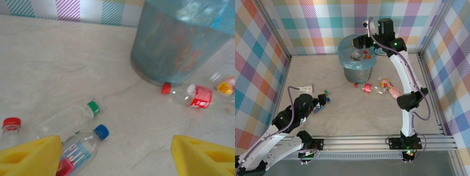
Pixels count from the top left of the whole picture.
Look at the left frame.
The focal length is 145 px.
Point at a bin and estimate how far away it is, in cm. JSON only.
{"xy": [161, 55], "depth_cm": 36.6}
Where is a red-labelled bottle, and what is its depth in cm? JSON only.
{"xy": [193, 96], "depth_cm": 40.1}
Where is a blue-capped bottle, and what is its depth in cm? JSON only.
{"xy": [82, 148], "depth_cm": 27.0}
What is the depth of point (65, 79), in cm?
41.0
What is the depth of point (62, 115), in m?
0.303
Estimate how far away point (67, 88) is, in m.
0.394
